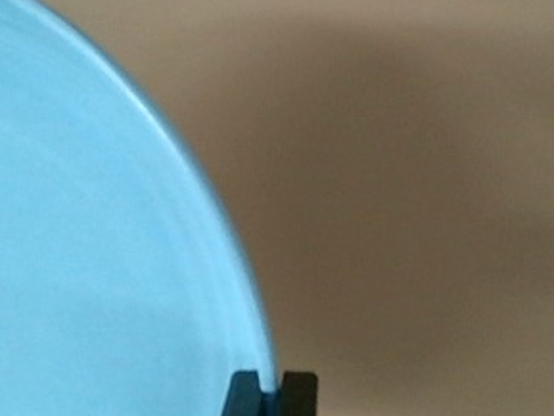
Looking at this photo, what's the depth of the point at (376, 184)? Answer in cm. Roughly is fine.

Approx. 37 cm.

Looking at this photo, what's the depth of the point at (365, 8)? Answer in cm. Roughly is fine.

Approx. 34 cm.

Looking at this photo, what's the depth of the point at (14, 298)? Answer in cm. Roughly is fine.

Approx. 18 cm.

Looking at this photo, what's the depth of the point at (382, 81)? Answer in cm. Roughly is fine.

Approx. 35 cm.

